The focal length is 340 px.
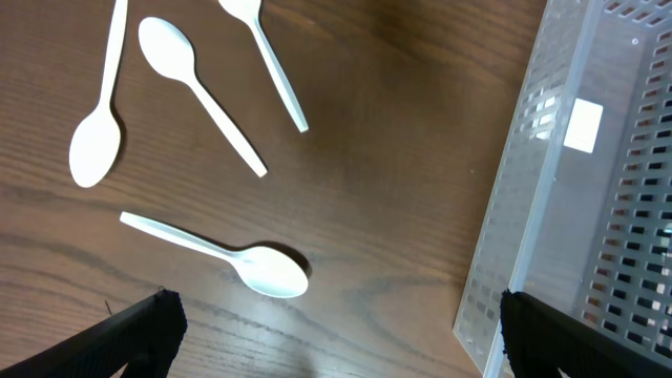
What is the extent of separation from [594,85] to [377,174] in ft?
0.71

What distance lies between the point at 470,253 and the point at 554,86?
0.487 feet

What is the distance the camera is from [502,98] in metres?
0.30

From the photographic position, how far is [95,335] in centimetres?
6.6

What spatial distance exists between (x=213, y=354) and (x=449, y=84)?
0.31 m

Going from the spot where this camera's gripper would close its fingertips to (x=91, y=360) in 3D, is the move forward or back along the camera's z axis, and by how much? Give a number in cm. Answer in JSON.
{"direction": "back", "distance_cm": 3.2}

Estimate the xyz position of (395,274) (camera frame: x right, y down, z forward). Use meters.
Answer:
(0.049, 0.074, 0.296)

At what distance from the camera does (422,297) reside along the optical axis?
0.30m

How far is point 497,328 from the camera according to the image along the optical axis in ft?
0.75

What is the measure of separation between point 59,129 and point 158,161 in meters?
0.09

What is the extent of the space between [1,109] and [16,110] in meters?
0.01

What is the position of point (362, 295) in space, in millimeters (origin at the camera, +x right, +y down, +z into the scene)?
(21, 91, 294)

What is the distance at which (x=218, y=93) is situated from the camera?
0.946 ft

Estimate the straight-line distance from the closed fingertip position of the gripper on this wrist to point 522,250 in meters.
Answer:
0.17

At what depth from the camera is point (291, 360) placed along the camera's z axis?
0.950 ft

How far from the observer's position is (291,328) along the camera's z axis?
290 mm

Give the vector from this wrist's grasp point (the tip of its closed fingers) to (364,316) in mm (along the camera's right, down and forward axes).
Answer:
(23, 76, 199)

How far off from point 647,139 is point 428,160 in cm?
18.7

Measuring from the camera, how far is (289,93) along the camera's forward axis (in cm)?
29.1

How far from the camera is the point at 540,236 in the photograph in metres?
0.30

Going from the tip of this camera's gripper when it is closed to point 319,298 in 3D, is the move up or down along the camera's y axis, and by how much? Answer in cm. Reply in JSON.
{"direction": "down", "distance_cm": 6.0}

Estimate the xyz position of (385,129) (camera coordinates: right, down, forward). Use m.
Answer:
(0.041, -0.052, 0.297)
